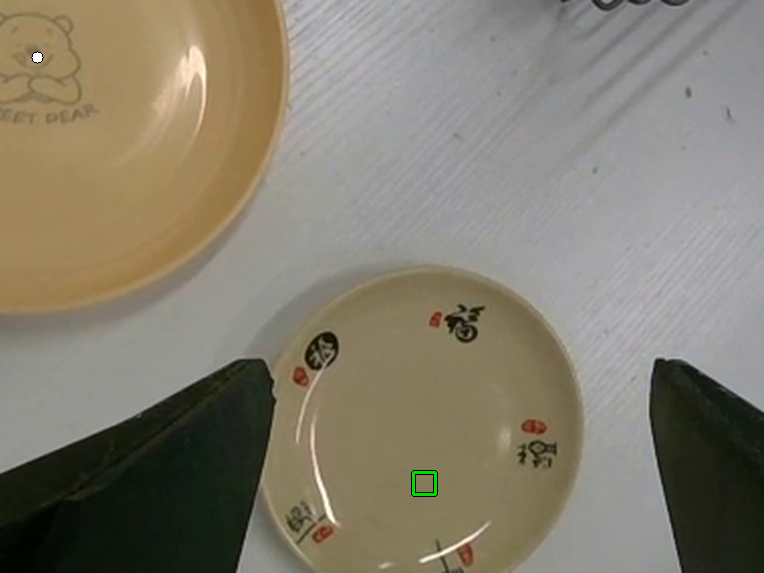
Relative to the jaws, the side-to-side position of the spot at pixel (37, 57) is 7 inches left.
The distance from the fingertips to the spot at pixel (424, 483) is 9 inches.
